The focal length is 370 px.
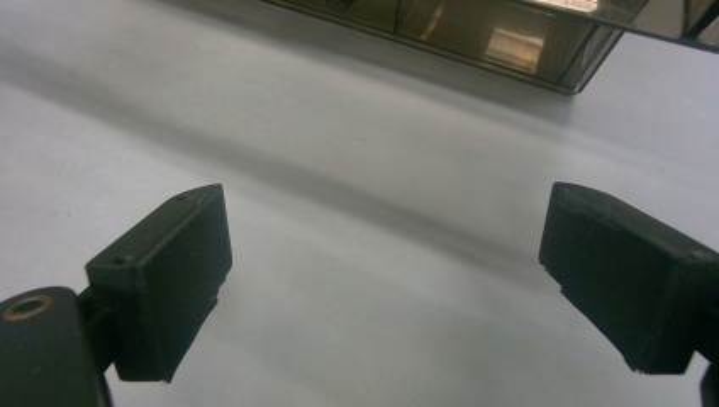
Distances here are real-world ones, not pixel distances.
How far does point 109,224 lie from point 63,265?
0.019 meters

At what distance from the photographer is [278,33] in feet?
0.574

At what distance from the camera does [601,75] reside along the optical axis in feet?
0.544

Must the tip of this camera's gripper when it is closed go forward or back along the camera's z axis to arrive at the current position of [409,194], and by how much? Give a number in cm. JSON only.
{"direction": "forward", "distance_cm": 2.8}

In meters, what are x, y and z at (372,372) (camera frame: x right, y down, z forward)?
(0.004, 0.052, 0.114)

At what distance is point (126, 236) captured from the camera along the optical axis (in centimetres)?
7.0

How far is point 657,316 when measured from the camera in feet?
0.217

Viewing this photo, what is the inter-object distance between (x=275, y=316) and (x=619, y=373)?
0.110 m

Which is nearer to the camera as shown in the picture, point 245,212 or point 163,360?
point 163,360

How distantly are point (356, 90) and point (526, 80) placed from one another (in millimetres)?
75

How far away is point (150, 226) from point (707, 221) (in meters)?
0.182

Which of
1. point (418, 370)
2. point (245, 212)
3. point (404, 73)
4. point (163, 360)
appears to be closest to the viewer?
point (163, 360)

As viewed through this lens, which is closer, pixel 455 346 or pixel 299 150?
pixel 455 346

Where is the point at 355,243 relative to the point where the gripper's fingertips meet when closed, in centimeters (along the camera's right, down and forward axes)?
(-1.0, 0.8, 1.9)

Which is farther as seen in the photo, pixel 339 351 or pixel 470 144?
pixel 470 144

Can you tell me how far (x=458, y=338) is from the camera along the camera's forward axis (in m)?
0.118

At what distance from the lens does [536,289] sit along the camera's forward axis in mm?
126

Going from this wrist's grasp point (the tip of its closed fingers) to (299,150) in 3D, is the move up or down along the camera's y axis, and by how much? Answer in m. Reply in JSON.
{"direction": "up", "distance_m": 0.028}

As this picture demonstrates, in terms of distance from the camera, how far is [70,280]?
0.124 meters

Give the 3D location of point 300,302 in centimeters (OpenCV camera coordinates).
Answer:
(-1.9, 3.3, 12.3)

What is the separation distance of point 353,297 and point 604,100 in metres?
0.138

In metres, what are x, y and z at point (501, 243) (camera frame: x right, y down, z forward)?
(0.051, 0.014, 0.132)

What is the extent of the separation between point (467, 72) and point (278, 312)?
13.0 cm

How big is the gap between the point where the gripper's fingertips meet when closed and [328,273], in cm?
3.0

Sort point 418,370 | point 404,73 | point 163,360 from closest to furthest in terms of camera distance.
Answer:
point 163,360
point 418,370
point 404,73

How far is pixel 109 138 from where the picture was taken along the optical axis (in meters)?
0.148

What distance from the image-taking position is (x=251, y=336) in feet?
0.386
